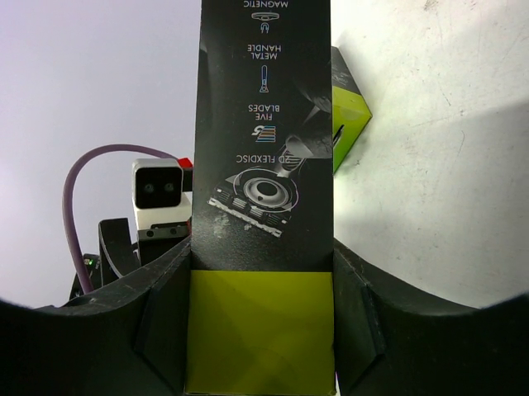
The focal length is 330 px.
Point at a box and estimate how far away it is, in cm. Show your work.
Position in the image: (261, 307)
Edges: (193, 197), (332, 197)
Span in pixels = 332 - 193 = 139 px
Physical span ≈ 5.2 cm
Depth = focal length * physical span / span in pixels = 330 * 5.2 / 139 = 12.3 cm
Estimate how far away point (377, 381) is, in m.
0.074
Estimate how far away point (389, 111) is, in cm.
34.3
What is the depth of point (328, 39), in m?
0.129
